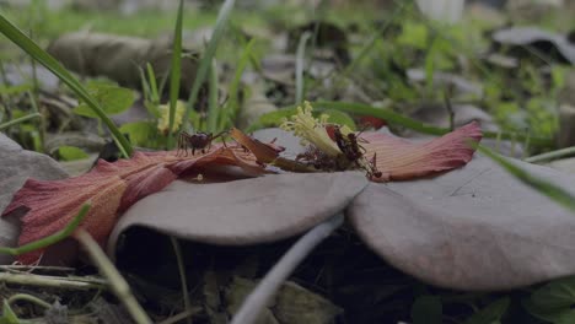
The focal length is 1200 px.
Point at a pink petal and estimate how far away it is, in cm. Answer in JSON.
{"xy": [420, 154], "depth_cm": 29.4}
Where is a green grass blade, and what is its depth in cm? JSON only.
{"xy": [419, 125], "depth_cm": 36.9}
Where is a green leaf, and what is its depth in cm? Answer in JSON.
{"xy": [107, 100], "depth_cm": 35.5}
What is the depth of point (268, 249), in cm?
28.5
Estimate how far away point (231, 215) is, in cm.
25.7
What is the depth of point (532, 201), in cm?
27.6
